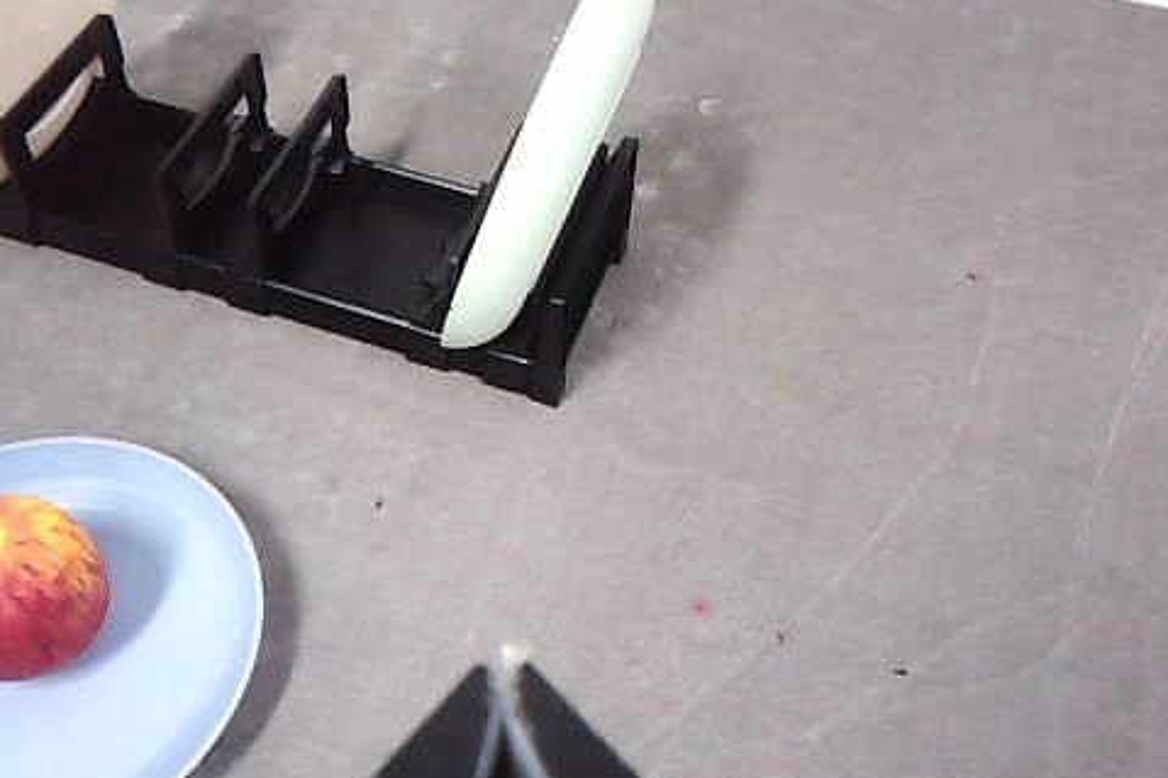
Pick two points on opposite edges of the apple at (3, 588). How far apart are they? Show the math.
Actual size ≈ 7.3 cm
Edge pixels: (3, 493), (3, 679)
Size in the image = 679 - 493 = 186 px
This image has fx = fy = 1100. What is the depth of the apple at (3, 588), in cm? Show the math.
Depth = focal length × actual size / size in the image = 1100 × 7.3 / 186 = 43.2 cm
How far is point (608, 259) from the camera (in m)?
0.59
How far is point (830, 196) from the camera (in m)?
0.63
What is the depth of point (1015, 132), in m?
0.66
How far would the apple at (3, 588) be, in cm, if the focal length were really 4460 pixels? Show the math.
Depth = focal length × actual size / size in the image = 4460 × 7.3 / 186 = 175.0 cm
